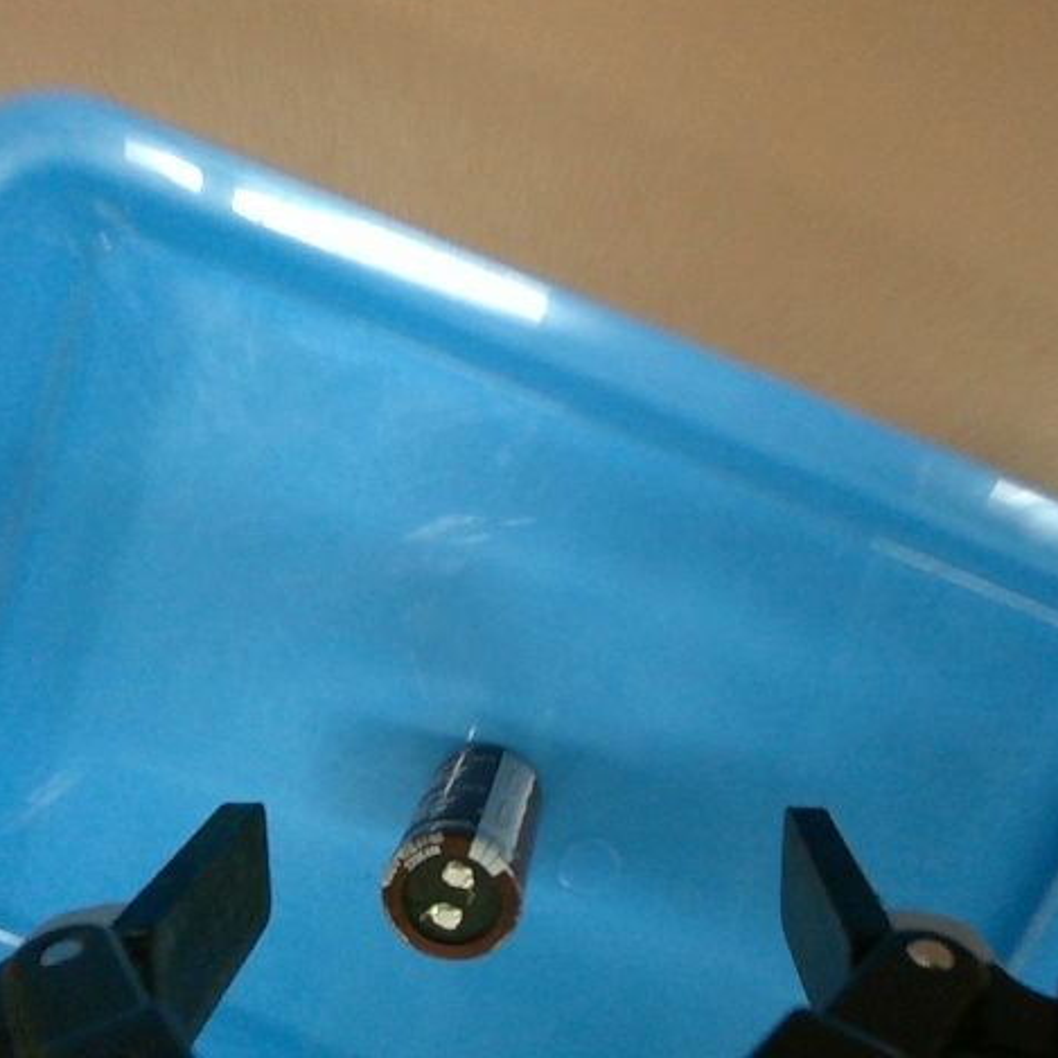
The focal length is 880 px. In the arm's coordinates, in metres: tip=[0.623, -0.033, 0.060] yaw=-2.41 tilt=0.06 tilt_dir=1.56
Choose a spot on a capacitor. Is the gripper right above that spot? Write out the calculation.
Capacitor: pixel (459, 849)
Where the gripper would land: (551, 731)
Error right in the picture: about -0.016 m
Error up in the picture: about -0.009 m
Picture right, in the arm's axes = (cos(yaw), sin(yaw)) = (cos(-2.41), sin(-2.41)) = (-0.744, -0.668)
Picture up, in the arm's axes = (-sin(yaw), cos(yaw)) = (0.668, -0.744)
Move = error right * picture right + error up * picture up = -0.016 * (-0.744, -0.668) + (-0.009) * (0.668, -0.744) = (0.006, 0.017) m
Goal = tip + move = (0.623, -0.033) + (0.006, 0.017) = (0.629, -0.016) m
Length of the move = sqrt(0.006^2 + 0.017^2) = 0.018 m
Lined up (within 0.02 m)? 0.018 < 0.02, so yes
